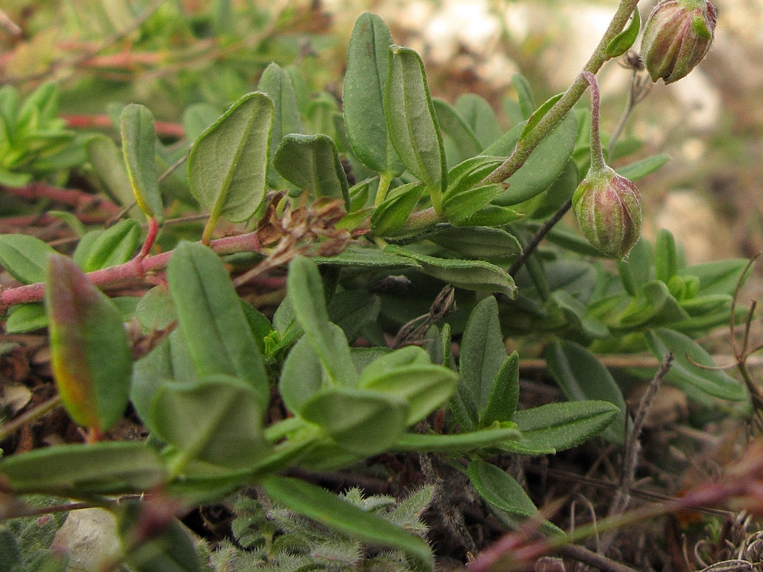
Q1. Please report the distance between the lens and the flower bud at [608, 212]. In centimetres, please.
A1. Depth: 8.7cm.

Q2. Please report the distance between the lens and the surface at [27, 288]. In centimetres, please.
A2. Depth: 9.1cm.

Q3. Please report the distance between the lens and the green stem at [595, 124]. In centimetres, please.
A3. Depth: 8.5cm.

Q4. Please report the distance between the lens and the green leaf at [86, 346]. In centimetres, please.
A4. Depth: 7.0cm.

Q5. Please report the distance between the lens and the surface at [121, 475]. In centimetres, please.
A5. Depth: 6.7cm.

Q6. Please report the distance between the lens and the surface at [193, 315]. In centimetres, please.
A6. Depth: 7.3cm.

